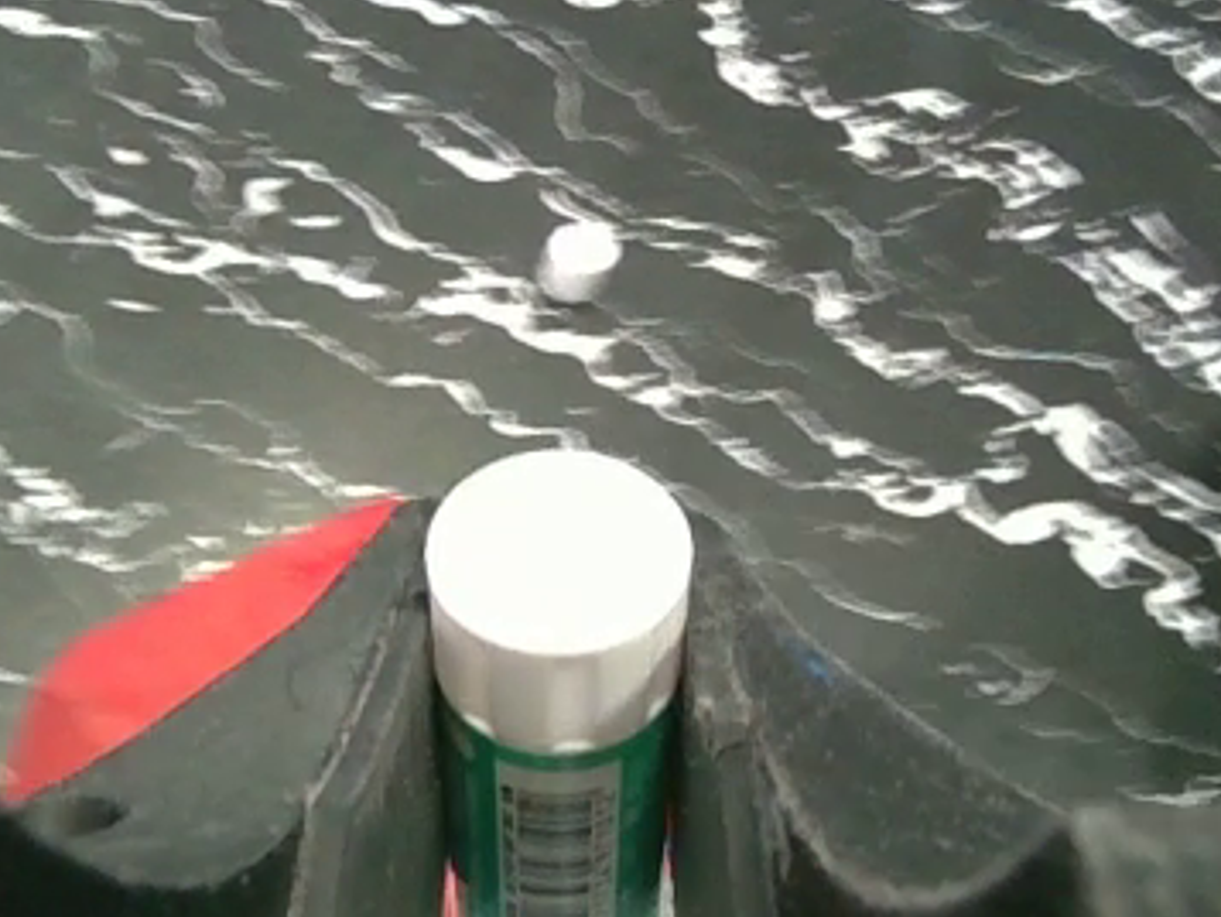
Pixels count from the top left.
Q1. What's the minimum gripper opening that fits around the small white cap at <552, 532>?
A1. 1.8 cm

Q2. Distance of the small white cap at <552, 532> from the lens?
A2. 10.8 cm

